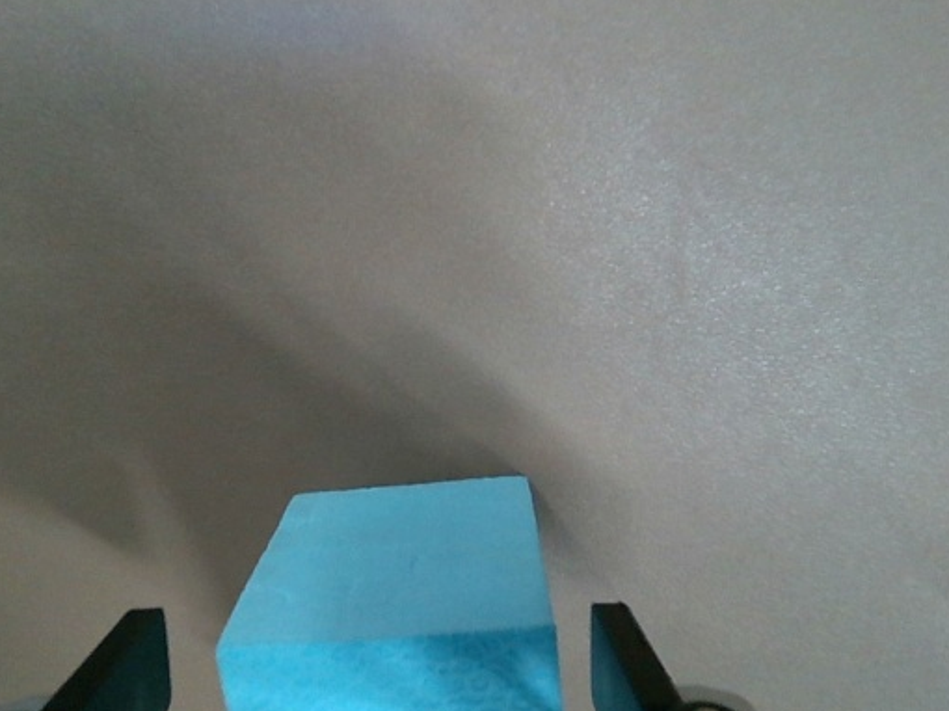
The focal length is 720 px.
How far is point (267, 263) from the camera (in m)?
0.167
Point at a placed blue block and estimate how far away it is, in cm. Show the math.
Pixel: (389, 646)
Edges: (220, 663), (554, 634)
Apparent size = √((554 - 220)² + (663 - 634)²) = 335 px
True size ≈ 5.6 cm
Depth = focal length · true size / apparent size = 720 · 5.6 / 335 = 12.0 cm
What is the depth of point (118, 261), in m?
0.168
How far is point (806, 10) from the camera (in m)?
0.149
